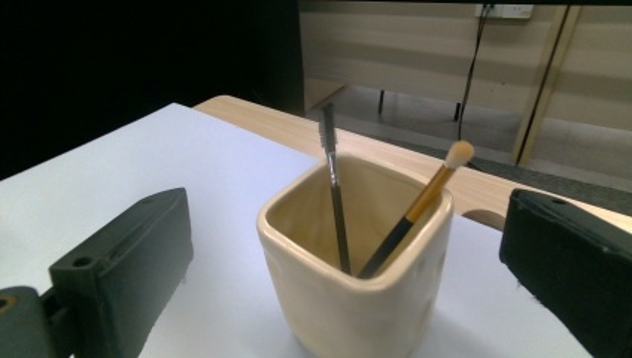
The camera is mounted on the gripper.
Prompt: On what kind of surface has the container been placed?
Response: It stands on a white sheet or board lying on a light wooden table.

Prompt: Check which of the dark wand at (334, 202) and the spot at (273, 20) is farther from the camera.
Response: spot at (273, 20)

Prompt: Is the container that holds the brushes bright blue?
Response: No, it is cream-coloured.

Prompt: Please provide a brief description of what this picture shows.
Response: The picture shows a cup holding two slender brushes, with dark gripper fingers visible on either side.

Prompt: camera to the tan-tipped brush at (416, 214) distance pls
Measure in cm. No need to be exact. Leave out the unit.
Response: 16

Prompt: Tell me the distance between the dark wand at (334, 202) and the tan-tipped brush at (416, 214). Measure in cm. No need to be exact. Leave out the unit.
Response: 5

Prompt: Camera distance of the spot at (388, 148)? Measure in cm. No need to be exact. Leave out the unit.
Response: 43

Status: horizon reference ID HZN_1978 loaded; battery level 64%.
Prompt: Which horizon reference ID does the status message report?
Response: HZN_1978

